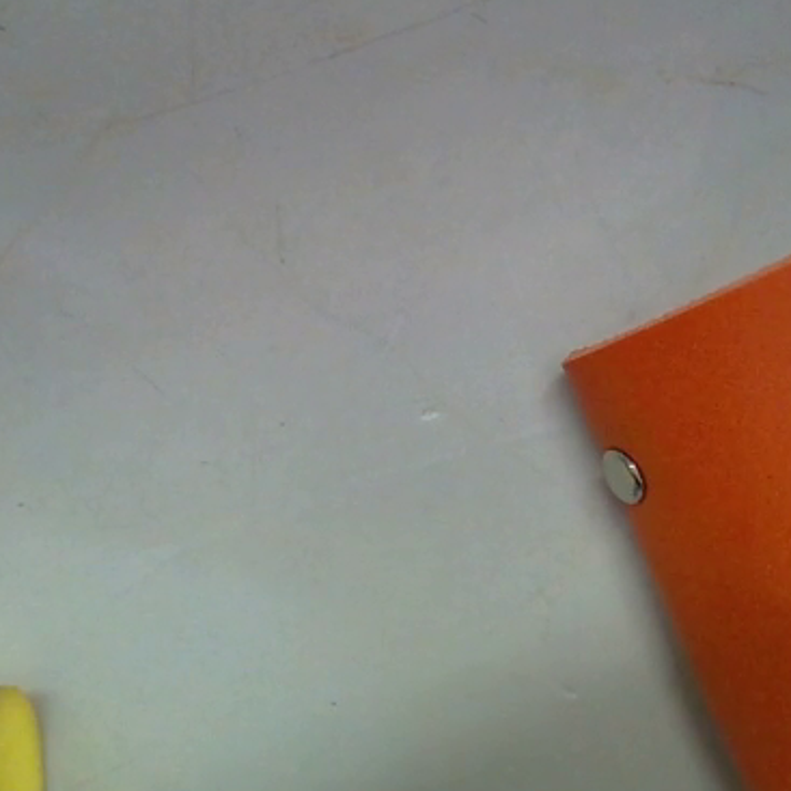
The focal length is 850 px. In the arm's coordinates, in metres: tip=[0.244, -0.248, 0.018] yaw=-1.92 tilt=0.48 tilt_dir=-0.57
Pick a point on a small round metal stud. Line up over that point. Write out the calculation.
Small round metal stud: pixel (623, 475)
Spot straight below the gripper: (459, 711)
Gap right in the picture ≈ 0.018 m
Gap up in the picture ≈ 0.028 m
Picture right, in the arm's axes = (cos(yaw), sin(yaw)) = (cos(-1.92), sin(-1.92)) = (-0.342, -0.940)
Picture up, in the arm's axes = (-sin(yaw), cos(yaw)) = (0.940, -0.342)
Move = gap right × picture right + gap up × picture up = 0.018 × (-0.342, -0.940) + 0.028 × (0.940, -0.342) = (0.020, -0.026) m
New position = tip + move = (0.244, -0.248) + (0.020, -0.026) = (0.264, -0.274) m
Length of the move = √(0.020² + (-0.026)²) = 0.033 m
Lined up before moving (within 0.02 m)? 0.033 ≥ 0.02, so no
